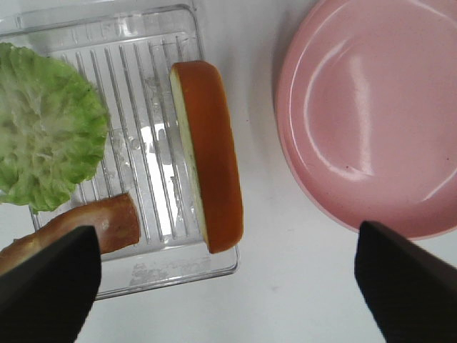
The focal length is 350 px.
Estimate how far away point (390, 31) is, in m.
0.283
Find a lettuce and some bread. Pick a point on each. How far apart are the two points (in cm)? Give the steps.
Lettuce: at (46, 135), depth ≈ 25.6 cm
Bread: at (210, 182), depth ≈ 15.5 cm
Difference in the image plane ≈ 12.6 cm
Depth difference = 25.6 − 15.5 = 10.1 cm
Straight-line distance = √(difference in the image plane² + depth difference²) = √(12.6² + 10.1²) = 16.1 cm
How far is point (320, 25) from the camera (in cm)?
27.3
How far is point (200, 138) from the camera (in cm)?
15.0
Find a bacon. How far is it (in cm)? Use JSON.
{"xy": [118, 221], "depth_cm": 28.6}
